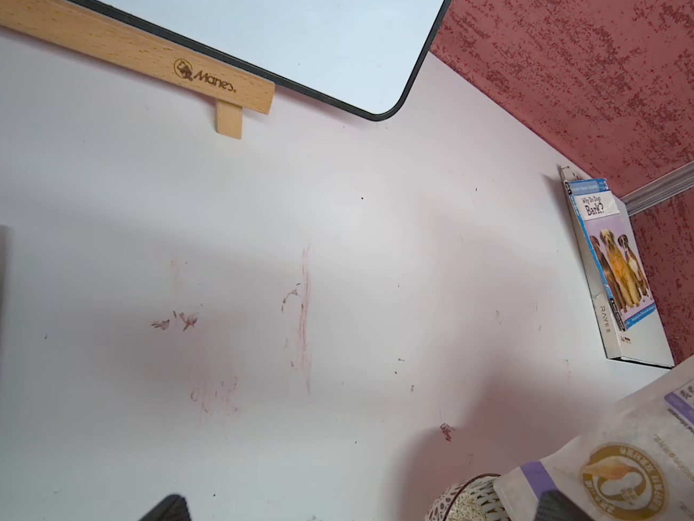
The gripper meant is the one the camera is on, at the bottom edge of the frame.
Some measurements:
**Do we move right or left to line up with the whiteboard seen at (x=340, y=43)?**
left

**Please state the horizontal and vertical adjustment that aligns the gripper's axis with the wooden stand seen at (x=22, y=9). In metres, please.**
left by 0.172 metres; up by 0.131 metres

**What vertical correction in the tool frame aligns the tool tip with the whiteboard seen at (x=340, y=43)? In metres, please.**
up by 0.129 metres

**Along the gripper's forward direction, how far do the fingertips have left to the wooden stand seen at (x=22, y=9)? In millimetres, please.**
163 millimetres

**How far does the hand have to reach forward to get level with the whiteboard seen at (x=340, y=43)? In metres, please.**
0.250 metres

